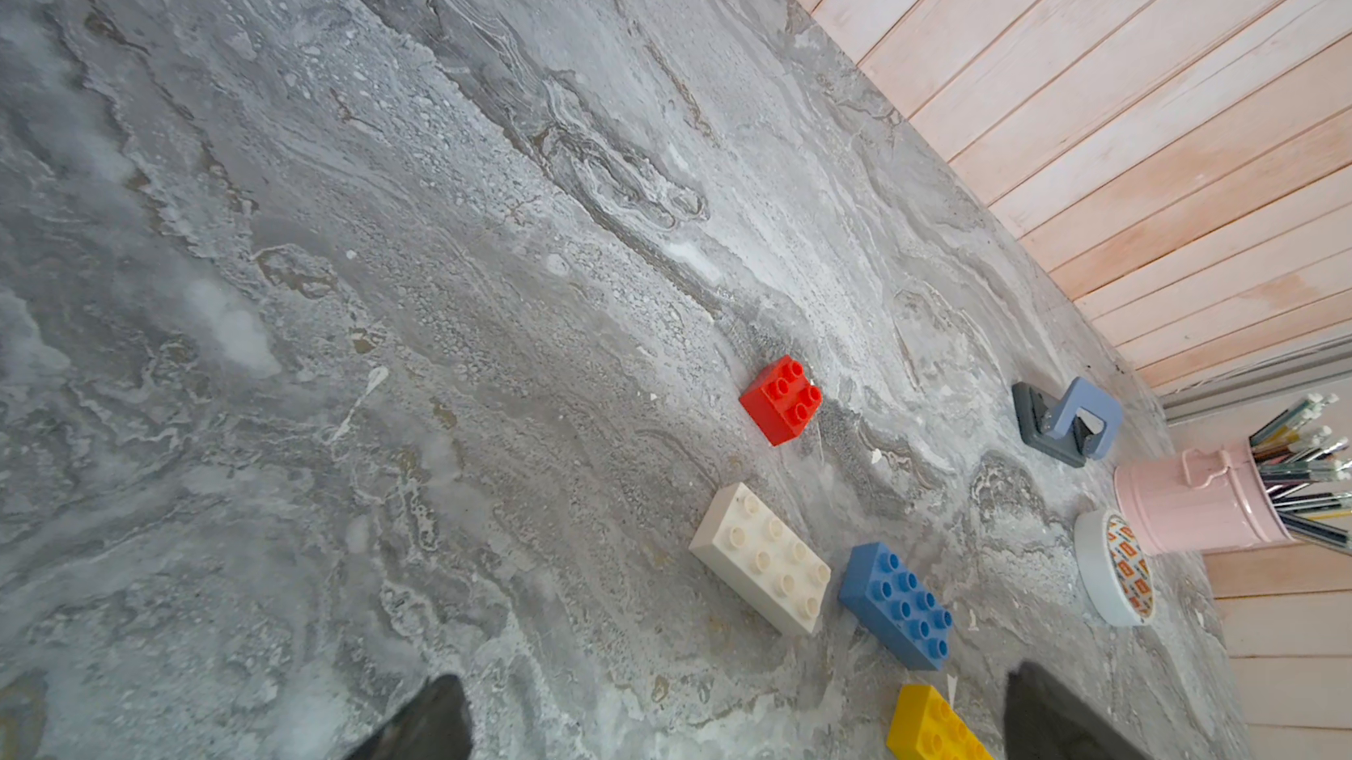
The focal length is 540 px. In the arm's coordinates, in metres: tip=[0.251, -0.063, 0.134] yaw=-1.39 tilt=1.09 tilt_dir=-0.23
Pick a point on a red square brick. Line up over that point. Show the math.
Red square brick: pixel (781, 400)
Going straight down, the gripper lands at: (517, 687)
Offset right in the picture ~ 0.107 m
Offset up in the picture ~ 0.123 m
Picture right, in the arm's axes = (cos(yaw), sin(yaw)) = (cos(-1.39), sin(-1.39)) = (0.180, -0.984)
Picture up, in the arm's axes = (-sin(yaw), cos(yaw)) = (0.984, 0.180)
Move = offset right * picture right + offset up * picture up = 0.107 * (0.180, -0.984) + 0.123 * (0.984, 0.180) = (0.140, -0.083) m
Target = tip + move = (0.251, -0.063) + (0.140, -0.083) = (0.391, -0.146) m
Distance to move = sqrt(0.140**2 + (-0.083)**2) = 0.163 m
Lined up already (within 0.02 m)? 0.163 >= 0.02, so no
